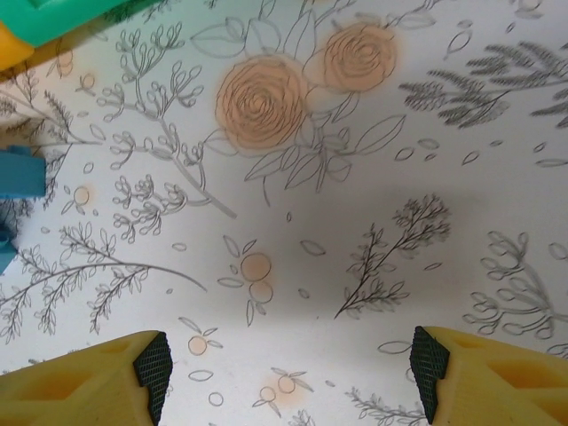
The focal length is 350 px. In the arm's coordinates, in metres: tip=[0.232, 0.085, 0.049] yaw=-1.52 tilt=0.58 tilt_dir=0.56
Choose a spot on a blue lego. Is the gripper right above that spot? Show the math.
Blue lego: at (18, 173)
Going straight down, the gripper lands at: (320, 314)
Gap right in the picture ≈ -0.137 m
Gap up in the picture ≈ 0.060 m
Picture right, in the arm's axes = (cos(yaw), sin(yaw)) = (cos(-1.52), sin(-1.52)) = (0.051, -0.999)
Picture up, in the arm's axes = (-sin(yaw), cos(yaw)) = (0.999, 0.051)
Move = gap right * picture right + gap up * picture up = -0.137 * (0.051, -0.999) + 0.060 * (0.999, 0.051) = (0.053, 0.140) m
Goal = tip + move = (0.232, 0.085) + (0.053, 0.140) = (0.285, 0.225) m
Distance to move = sqrt(0.053^2 + 0.140^2) = 0.150 m
Lined up (within 0.02 m)? 0.150 >= 0.02, so no
